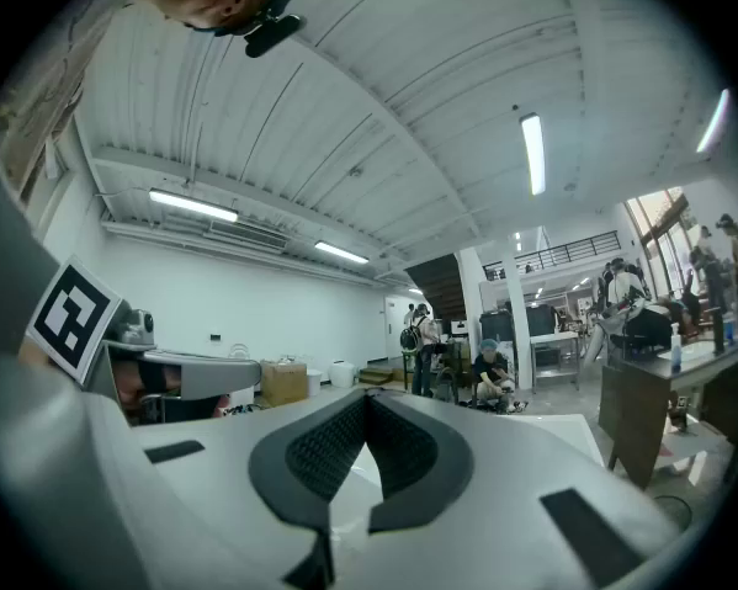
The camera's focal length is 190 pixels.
The point at (233, 145) and the point at (272, 285): which is further from the camera? The point at (272, 285), it's more distant.
Relative to the camera, is the point at (222, 147) farther off than the point at (233, 293)? No
Checking: how far is the point at (201, 238) from my camera right now? In meters, please. About 2.32 meters.
camera to the point at (247, 238) distance pls
In meters, please. Somewhere near 2.63 meters.
Tell me the distance from the viewpoint to the point at (513, 405). In meters, please. Its depth is about 1.79 meters.
how far is it the point at (233, 293) to the point at (513, 405)
In meters, please. It's about 4.70 meters.
